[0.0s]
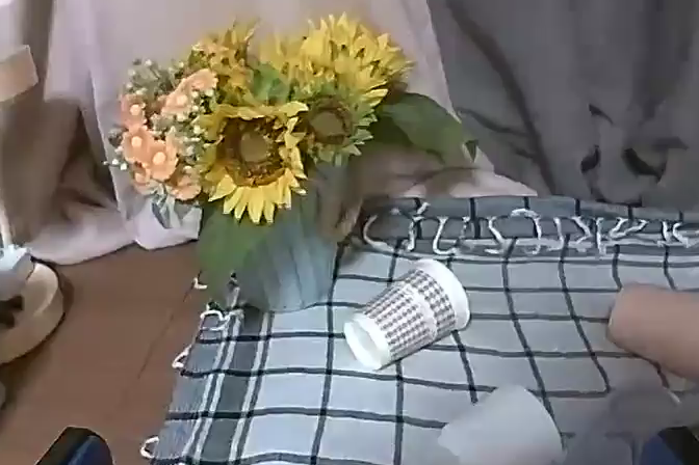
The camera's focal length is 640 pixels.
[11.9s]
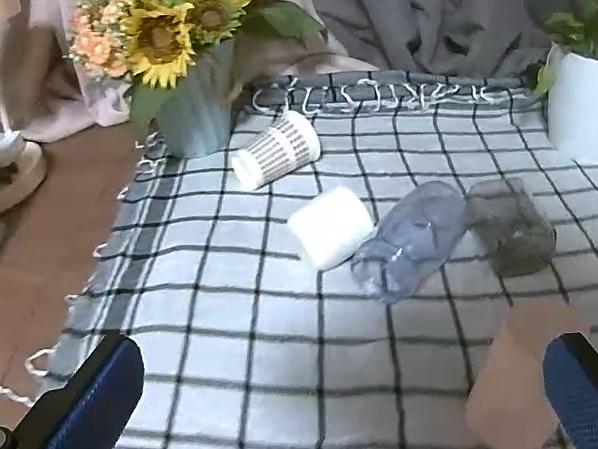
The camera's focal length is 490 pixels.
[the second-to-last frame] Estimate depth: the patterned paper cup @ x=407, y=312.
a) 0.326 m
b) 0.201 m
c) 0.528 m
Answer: c
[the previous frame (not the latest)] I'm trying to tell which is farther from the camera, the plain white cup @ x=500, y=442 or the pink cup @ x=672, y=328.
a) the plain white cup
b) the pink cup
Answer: b
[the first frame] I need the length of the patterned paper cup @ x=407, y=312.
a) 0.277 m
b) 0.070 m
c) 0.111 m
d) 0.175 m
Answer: c
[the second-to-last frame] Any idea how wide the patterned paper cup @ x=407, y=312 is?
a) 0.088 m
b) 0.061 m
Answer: b
